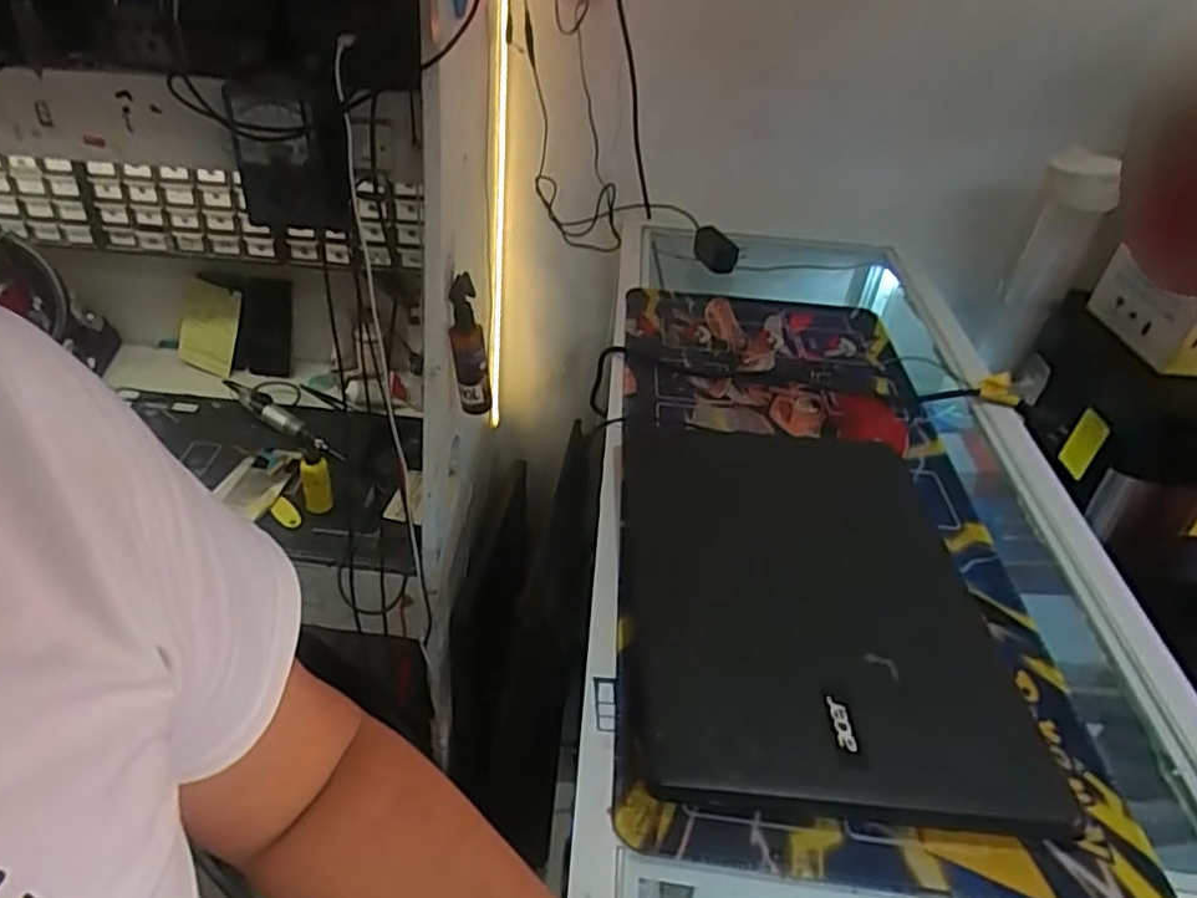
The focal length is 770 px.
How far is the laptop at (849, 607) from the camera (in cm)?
56.8
